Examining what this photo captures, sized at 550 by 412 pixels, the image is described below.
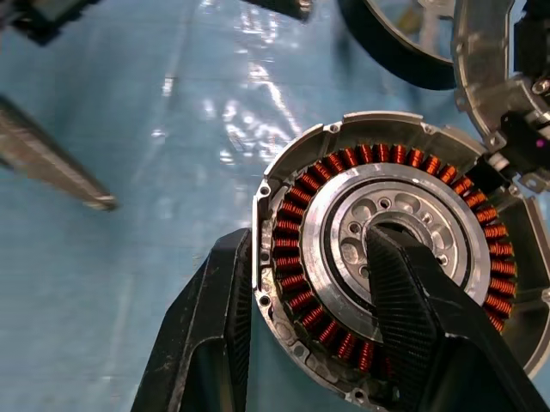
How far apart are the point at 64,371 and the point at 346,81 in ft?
0.542

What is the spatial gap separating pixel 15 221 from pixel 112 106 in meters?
0.063

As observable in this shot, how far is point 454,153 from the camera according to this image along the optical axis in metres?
0.115

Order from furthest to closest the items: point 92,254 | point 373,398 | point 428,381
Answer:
point 92,254
point 373,398
point 428,381

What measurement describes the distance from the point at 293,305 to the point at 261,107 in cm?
9.7

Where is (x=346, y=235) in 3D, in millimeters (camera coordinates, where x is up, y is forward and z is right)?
(-9, 99, 23)

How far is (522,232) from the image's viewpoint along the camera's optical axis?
0.105 m

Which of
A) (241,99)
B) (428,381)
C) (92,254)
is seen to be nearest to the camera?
(428,381)

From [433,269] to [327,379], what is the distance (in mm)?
39

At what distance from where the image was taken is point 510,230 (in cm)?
10.7

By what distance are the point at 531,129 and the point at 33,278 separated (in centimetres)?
17.6

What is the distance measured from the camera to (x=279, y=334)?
0.303 ft

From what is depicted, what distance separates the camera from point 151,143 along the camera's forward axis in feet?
0.486

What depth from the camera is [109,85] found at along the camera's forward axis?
0.160 m

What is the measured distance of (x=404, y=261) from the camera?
74mm

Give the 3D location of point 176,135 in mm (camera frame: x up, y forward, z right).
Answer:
(32, 150, -41)

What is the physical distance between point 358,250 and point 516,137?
60 mm

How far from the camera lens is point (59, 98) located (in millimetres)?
157

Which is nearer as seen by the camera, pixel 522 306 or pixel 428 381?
pixel 428 381

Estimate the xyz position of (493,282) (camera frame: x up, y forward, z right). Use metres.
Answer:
(-0.022, 0.096, 0.065)

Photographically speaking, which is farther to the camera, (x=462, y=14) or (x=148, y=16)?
(x=148, y=16)

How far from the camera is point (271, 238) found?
0.101 meters
